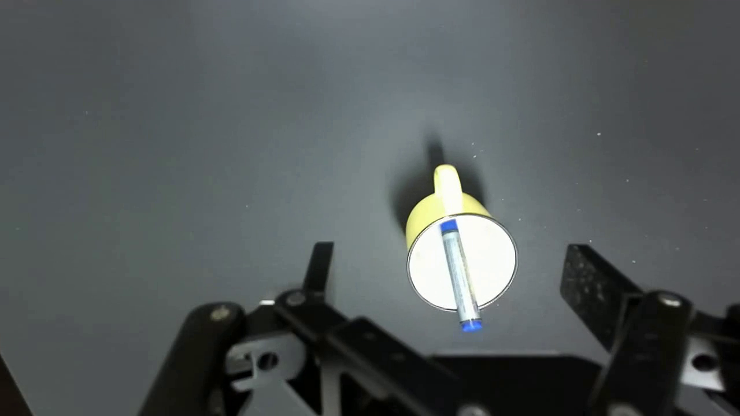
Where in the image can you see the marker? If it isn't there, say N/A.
(459, 271)
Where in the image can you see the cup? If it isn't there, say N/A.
(426, 266)
